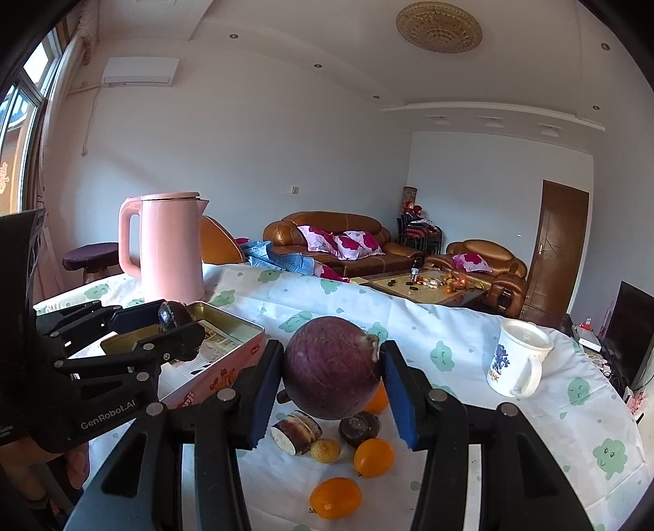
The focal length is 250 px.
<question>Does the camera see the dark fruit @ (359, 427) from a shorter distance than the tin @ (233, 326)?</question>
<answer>yes</answer>
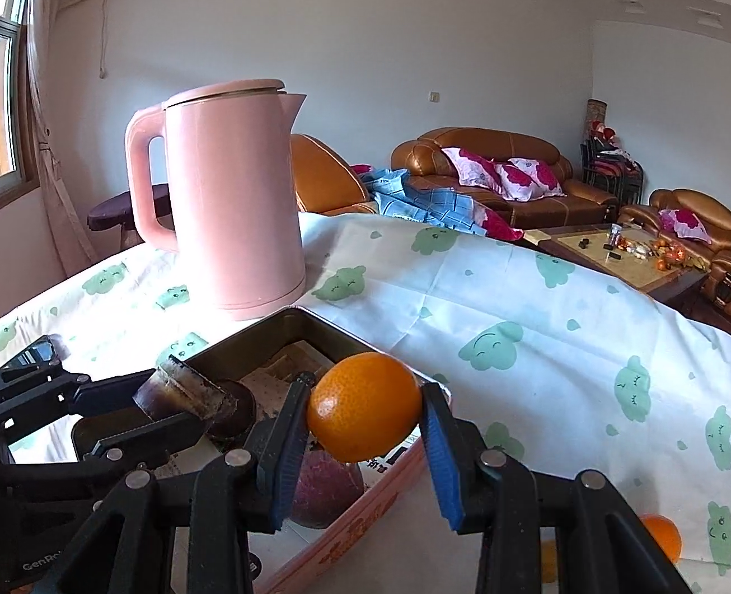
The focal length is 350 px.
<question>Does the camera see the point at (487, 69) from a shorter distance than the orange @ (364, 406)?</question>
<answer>no</answer>
